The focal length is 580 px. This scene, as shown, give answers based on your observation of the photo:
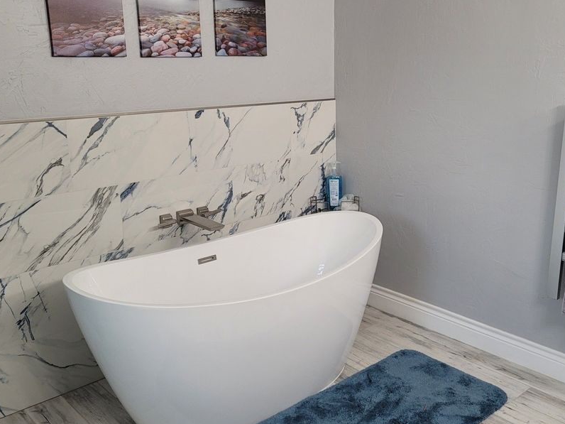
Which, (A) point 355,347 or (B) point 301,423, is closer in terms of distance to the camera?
(B) point 301,423

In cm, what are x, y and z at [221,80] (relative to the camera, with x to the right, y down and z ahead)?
(-29, -64, 285)

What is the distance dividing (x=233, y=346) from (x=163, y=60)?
1335 mm

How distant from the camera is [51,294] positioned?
8.20 feet

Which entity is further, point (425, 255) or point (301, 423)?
point (425, 255)

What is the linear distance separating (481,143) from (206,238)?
1.40 meters

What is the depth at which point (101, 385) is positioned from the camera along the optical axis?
2.67m

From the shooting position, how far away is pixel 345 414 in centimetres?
234

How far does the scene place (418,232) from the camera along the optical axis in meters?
3.03

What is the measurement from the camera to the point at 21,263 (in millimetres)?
2395

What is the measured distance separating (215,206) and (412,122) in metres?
1.08

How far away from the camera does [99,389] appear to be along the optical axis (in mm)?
2632

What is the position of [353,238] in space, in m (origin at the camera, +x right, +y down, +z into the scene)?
(0.36, 0.13, 2.92)

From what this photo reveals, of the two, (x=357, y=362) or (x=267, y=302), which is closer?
(x=267, y=302)

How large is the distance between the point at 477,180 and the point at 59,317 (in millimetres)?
1945

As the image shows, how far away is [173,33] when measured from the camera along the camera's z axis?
8.65 feet

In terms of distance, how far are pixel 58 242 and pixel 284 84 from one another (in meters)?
1.38

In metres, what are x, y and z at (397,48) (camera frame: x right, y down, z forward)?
(0.58, -0.83, 2.92)

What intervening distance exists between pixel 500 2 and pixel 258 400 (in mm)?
1934

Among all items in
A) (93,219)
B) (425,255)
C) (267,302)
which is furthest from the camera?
(425,255)

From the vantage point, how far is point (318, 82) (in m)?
3.25

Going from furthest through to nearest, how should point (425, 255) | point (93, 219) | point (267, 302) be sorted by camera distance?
point (425, 255) > point (93, 219) > point (267, 302)

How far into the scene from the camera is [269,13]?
117 inches
